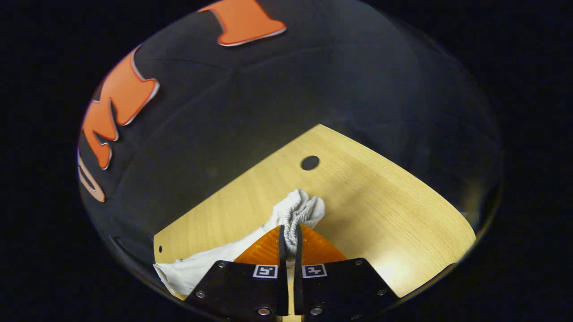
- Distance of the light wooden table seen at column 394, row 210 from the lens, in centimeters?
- 19.8 cm
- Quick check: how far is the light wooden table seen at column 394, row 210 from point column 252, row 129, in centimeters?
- 43.5 cm
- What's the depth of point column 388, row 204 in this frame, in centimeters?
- 21.3 cm
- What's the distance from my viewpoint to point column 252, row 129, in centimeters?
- 42.1 cm
